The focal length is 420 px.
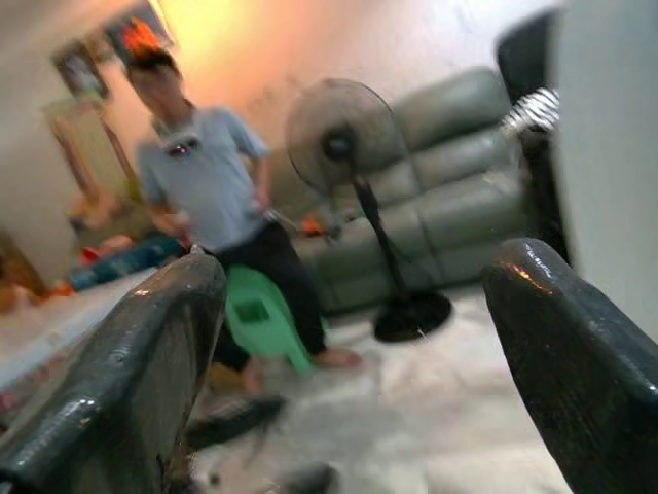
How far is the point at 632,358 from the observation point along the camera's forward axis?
0.198ft

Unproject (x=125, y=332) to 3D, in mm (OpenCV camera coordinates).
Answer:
(-32, 15, 66)

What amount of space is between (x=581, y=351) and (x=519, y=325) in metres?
0.02

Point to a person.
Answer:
(210, 206)

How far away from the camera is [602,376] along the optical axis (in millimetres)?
62

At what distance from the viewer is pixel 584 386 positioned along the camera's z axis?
67mm

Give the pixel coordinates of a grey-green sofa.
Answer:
(453, 196)

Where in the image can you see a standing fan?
(356, 175)

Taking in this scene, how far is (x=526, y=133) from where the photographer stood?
979 millimetres

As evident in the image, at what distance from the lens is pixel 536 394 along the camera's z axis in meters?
0.08

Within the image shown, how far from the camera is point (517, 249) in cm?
9.1

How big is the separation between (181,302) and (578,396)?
0.07 metres

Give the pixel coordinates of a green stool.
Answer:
[258, 320]

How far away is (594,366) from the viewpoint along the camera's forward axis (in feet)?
0.21

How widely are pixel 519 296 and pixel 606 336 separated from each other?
0.067 ft

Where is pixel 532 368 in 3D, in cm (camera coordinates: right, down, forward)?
(3.9, 2.5, 8.1)

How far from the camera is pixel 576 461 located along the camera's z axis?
7.0 centimetres
